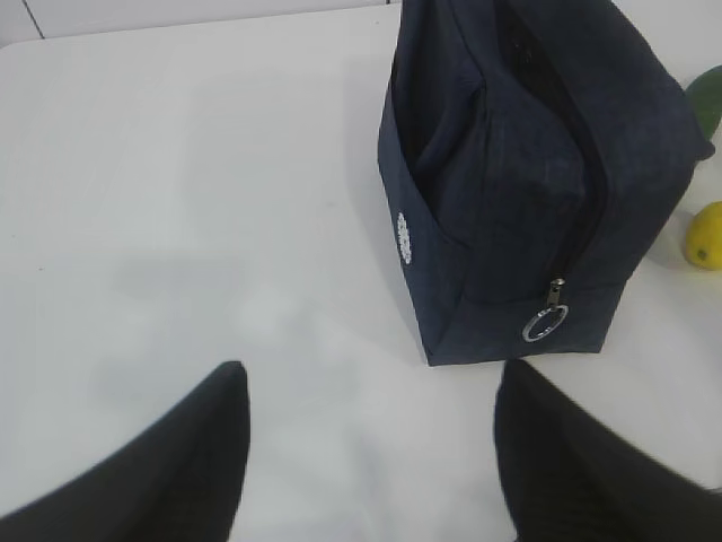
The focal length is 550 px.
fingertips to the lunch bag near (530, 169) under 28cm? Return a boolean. true
